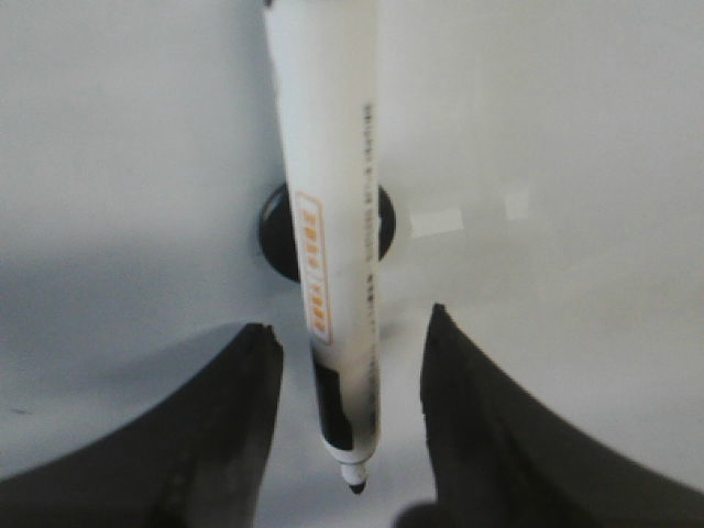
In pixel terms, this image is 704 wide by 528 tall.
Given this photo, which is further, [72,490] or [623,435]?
[623,435]

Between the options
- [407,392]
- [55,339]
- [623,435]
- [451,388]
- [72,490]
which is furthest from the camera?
[623,435]

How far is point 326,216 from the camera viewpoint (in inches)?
3.39

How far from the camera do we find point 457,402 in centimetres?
10.0

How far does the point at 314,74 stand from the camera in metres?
0.073

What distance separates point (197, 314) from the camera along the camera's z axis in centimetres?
13.0

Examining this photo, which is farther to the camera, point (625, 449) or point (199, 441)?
point (625, 449)

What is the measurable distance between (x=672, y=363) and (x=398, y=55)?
143 mm

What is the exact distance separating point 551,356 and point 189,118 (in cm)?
12.5

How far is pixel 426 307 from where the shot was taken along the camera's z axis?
0.143 meters

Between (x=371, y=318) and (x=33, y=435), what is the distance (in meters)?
0.104

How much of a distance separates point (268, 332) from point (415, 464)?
96 millimetres

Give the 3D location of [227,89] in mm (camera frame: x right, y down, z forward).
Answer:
(-23, -28, 100)

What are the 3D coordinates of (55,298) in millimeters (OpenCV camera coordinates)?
(-66, 13, 120)

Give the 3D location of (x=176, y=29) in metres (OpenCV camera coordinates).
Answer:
(-0.030, -0.036, 0.093)

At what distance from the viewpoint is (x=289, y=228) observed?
0.377 feet

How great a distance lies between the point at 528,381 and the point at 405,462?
0.167 feet

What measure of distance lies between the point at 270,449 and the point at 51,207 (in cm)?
7.2

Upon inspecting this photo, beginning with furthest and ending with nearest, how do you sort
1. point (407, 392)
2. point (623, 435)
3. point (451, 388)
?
point (623, 435) > point (407, 392) > point (451, 388)

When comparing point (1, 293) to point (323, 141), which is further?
point (1, 293)

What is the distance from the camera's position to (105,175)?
0.106 m

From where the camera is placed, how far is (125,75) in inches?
3.76

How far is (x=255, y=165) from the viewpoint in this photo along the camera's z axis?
110mm
